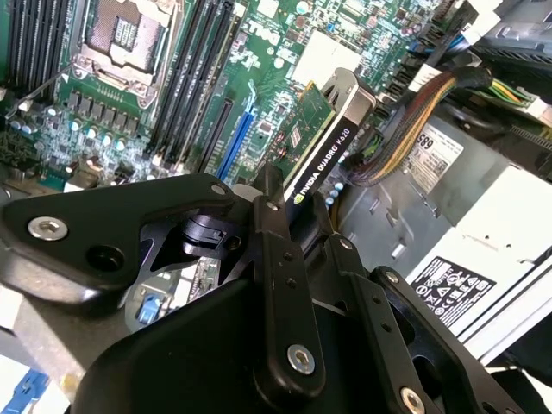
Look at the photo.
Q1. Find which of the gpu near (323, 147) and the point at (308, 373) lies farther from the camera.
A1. It would be the gpu near (323, 147).

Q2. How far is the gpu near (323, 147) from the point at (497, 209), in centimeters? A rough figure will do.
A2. The distance is about 13 centimeters.

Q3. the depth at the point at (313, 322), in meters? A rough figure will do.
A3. I'd say 0.07 meters.

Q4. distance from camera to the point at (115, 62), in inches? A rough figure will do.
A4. About 11 inches.

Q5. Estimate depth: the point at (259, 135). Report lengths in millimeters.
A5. The point at (259, 135) sits about 316 millimeters away.

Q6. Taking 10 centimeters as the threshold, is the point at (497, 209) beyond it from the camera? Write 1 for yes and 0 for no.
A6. 1

